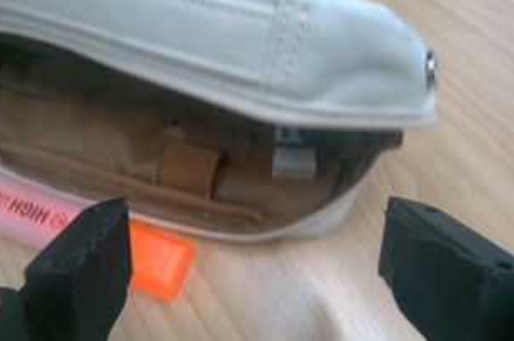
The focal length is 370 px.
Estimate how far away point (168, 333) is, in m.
0.144
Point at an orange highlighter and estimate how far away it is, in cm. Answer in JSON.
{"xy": [12, 208], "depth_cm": 15.8}
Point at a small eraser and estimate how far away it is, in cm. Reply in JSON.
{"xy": [293, 157], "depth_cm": 15.2}
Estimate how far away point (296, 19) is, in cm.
10.0
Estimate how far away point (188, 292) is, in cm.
15.1
